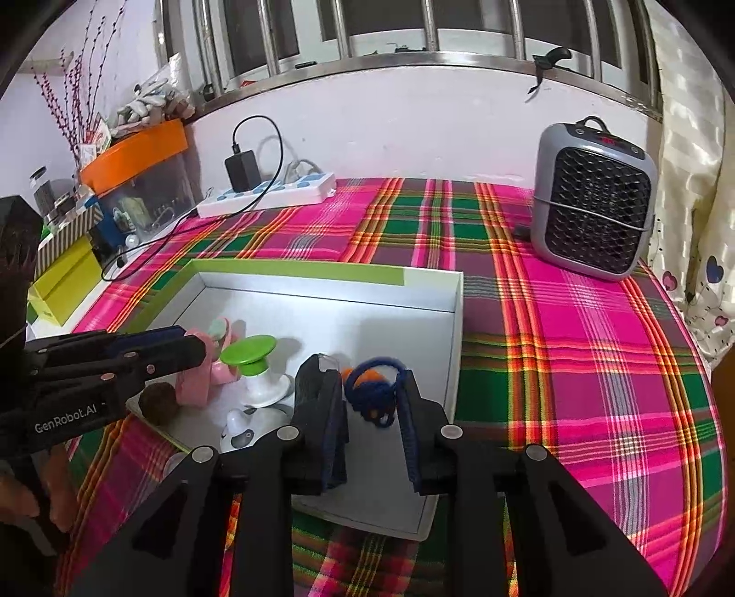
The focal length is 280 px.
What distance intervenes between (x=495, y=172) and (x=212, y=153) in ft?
1.844

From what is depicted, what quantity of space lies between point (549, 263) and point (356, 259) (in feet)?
0.615

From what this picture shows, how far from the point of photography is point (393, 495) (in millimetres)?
111

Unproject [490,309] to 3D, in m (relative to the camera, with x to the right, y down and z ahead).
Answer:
(0.091, 0.001, 0.193)

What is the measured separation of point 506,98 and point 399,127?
0.183 m

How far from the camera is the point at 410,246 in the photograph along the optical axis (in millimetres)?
267

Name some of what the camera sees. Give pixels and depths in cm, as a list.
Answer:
- grey heater (593, 201): 16.1 cm

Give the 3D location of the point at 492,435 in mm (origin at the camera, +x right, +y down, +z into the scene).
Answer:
(66, 66, 126)

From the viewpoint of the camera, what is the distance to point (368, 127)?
1.294 ft

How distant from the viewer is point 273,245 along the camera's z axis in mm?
298

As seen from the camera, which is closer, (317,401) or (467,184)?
(317,401)

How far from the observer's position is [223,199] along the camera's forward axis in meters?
0.415

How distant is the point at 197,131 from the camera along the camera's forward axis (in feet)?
1.457

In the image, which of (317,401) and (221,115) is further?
(221,115)

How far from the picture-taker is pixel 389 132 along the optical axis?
39.3 centimetres

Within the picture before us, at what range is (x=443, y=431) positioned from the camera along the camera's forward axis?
7.7 cm

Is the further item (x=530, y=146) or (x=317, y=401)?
(x=530, y=146)

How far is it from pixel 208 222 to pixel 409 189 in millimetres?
338
